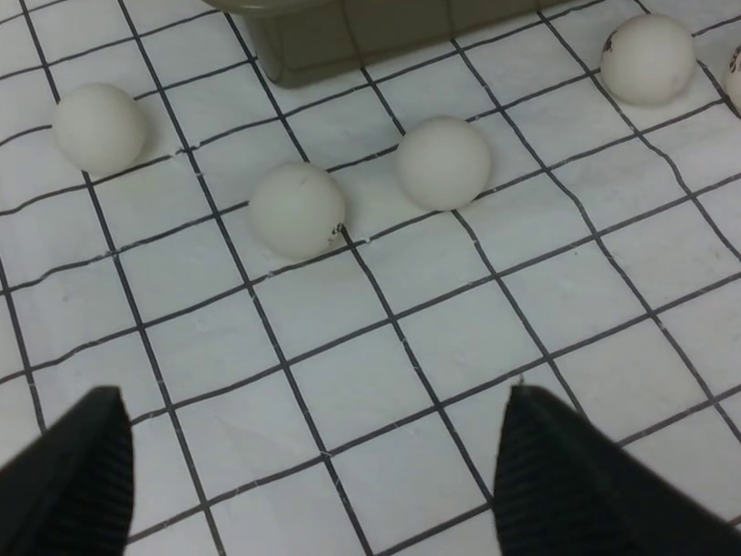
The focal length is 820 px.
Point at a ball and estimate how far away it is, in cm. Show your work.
Position in the image: (443, 150)
Edges: (395, 163), (490, 163)
Size in the image = 490 - 395 = 95 px
Actual size ≈ 4.0 cm
Depth = focal length * actual size / size in the image = 820 * 4.0 / 95 = 34.5 cm
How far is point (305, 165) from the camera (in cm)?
33.8
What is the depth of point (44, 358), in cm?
33.5
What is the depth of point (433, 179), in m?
0.343
